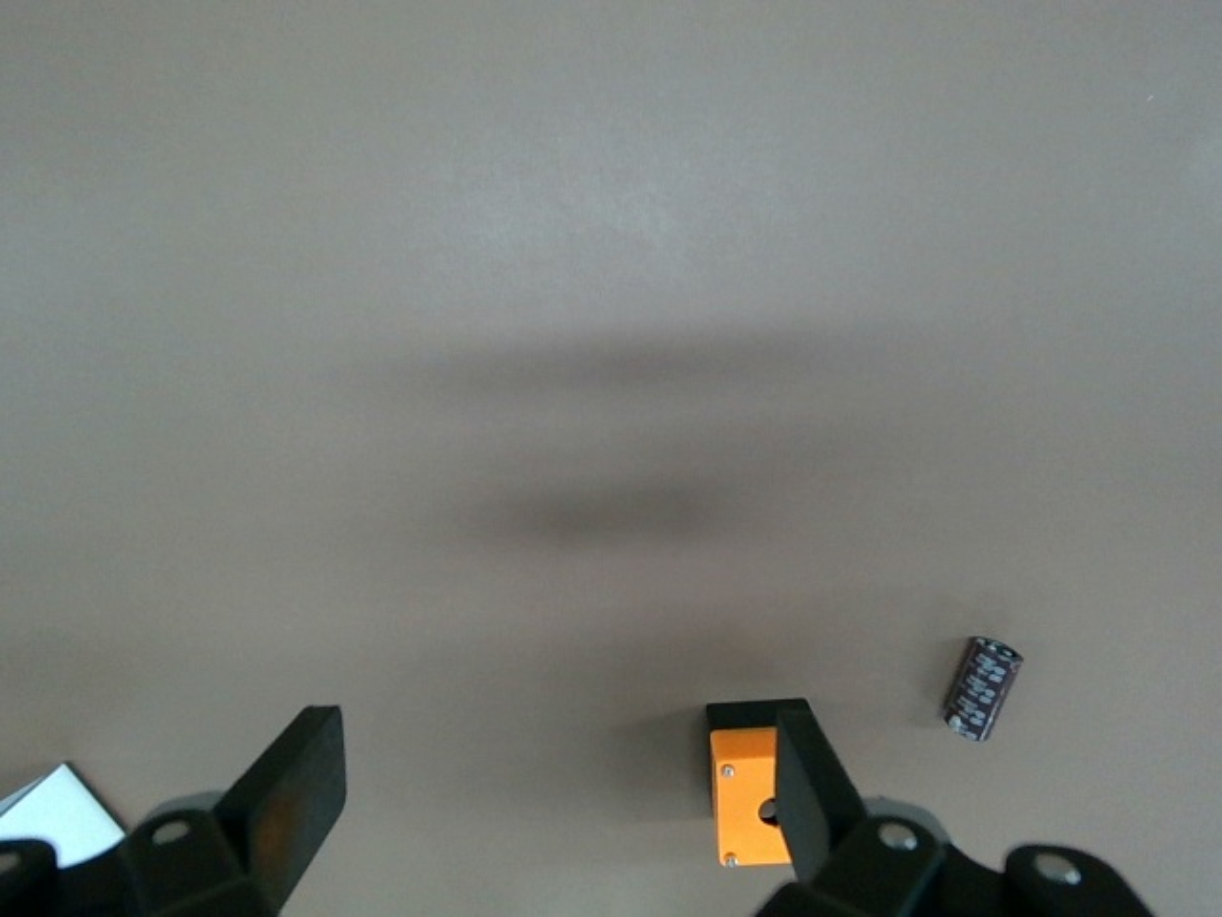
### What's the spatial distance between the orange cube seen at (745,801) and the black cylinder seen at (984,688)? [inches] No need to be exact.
7 inches

